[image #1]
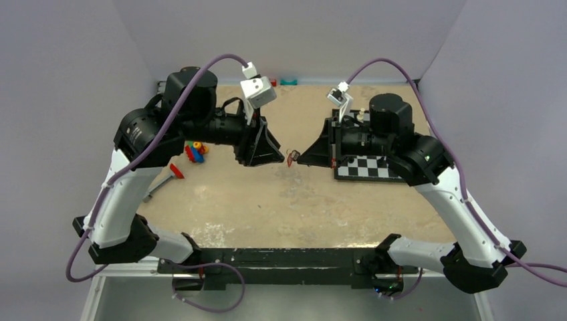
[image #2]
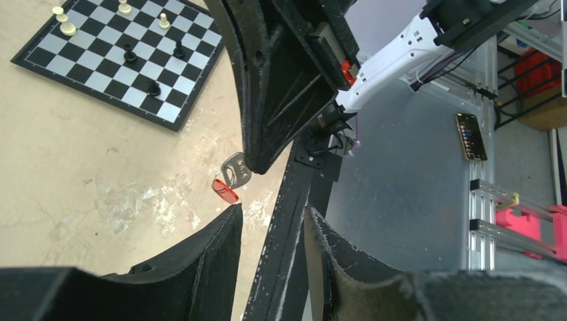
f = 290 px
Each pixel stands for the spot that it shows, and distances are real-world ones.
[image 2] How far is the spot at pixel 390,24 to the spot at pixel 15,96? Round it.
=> around 85 centimeters
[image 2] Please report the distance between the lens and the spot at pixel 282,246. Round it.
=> around 59 centimeters
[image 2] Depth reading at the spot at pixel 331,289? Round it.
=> around 6 centimeters
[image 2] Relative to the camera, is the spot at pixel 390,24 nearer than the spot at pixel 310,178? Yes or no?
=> no
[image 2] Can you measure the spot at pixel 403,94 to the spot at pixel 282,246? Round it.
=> around 56 centimeters
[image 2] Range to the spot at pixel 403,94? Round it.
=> around 82 centimeters
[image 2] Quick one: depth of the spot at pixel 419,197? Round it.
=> around 73 centimeters
